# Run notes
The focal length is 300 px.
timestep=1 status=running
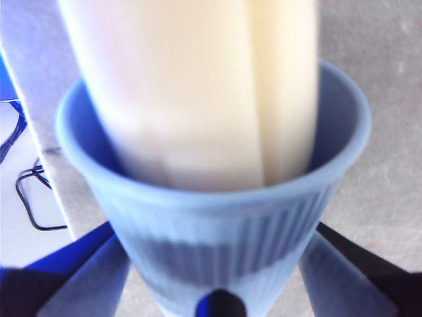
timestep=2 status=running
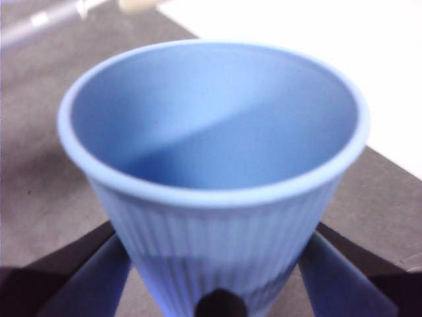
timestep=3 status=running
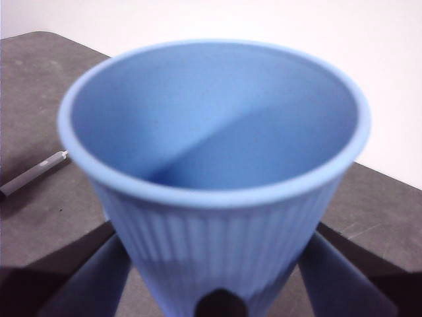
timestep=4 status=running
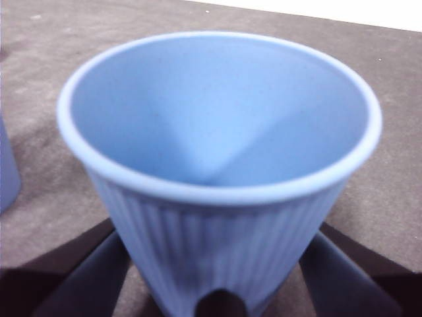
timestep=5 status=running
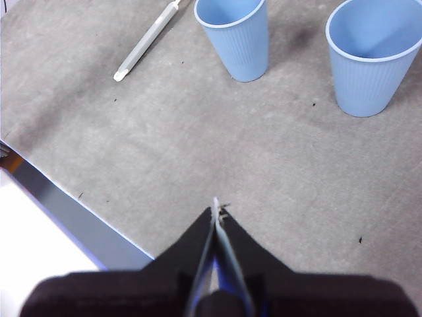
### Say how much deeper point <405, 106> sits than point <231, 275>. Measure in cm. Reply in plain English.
By about 24.0 cm.

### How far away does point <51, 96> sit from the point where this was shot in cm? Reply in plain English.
Depth: 52.9 cm.

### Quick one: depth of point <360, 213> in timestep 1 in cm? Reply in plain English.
Its depth is about 26.6 cm.

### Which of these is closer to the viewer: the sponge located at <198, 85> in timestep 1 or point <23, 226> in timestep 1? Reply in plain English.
The sponge located at <198, 85> in timestep 1 is in front.

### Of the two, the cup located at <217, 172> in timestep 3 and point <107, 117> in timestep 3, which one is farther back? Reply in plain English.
The farther one is the cup located at <217, 172> in timestep 3.

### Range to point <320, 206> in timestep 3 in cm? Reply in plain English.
It's roughly 6.8 cm from the lens.

